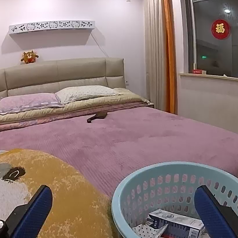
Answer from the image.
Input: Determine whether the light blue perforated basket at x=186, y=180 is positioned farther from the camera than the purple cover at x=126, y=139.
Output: No
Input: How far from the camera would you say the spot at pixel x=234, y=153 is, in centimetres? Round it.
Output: Roughly 80 centimetres
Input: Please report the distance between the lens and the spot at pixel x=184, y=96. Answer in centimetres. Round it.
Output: Roughly 230 centimetres
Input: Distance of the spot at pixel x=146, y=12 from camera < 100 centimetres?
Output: No
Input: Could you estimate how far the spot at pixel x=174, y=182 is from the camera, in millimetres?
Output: Roughly 396 millimetres
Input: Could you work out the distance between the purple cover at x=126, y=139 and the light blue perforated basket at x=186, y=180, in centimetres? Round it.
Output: Roughly 67 centimetres
